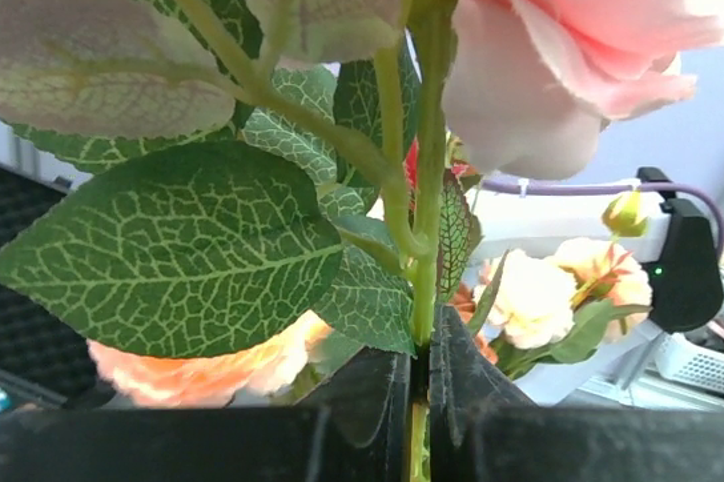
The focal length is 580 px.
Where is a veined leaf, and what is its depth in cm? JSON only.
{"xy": [179, 258], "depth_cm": 8.8}
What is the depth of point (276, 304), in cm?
9.4
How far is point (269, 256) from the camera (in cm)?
9.3
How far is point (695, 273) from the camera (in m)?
0.485
